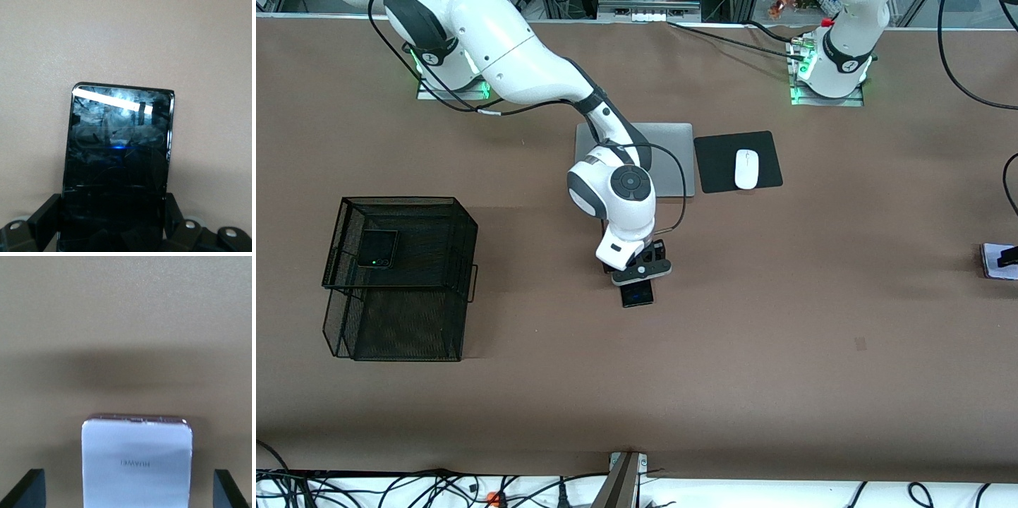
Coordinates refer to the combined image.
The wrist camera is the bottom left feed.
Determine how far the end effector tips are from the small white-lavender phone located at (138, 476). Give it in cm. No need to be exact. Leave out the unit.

3

